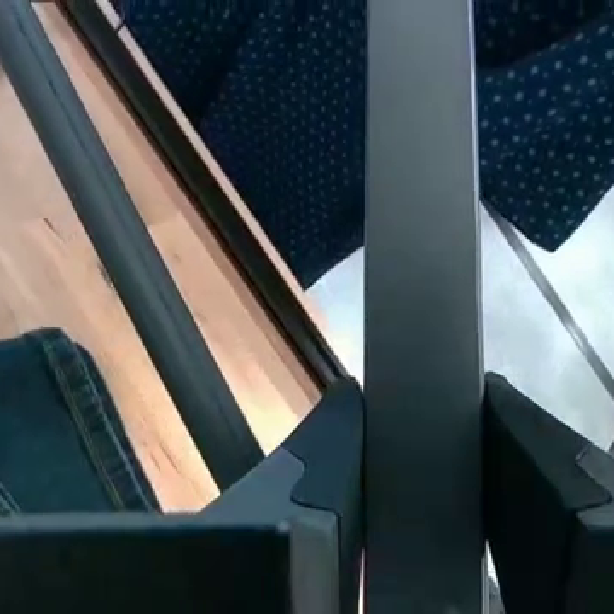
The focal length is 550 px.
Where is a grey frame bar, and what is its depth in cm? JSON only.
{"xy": [425, 360], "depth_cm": 9.2}
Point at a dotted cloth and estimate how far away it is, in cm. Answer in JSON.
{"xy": [596, 69], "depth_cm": 35.8}
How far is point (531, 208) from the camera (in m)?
0.457
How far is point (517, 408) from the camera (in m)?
0.088
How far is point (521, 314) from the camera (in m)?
1.886
